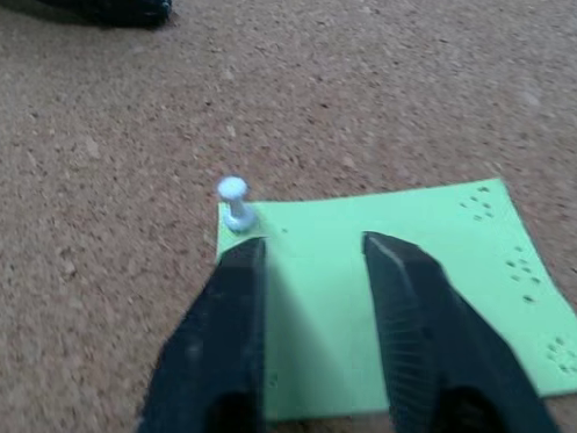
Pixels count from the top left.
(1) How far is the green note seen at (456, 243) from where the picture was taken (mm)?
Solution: 115 mm.
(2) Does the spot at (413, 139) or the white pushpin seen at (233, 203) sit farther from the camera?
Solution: The spot at (413, 139).
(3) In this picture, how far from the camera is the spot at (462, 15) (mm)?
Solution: 170 mm.
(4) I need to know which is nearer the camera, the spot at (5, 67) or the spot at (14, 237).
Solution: The spot at (14, 237).
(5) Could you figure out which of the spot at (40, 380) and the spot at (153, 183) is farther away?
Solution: The spot at (153, 183).
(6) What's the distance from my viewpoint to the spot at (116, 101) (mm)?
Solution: 143 mm.
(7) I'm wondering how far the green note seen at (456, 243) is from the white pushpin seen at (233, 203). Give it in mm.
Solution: 56 mm.
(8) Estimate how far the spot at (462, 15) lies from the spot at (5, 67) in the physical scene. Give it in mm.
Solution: 165 mm.
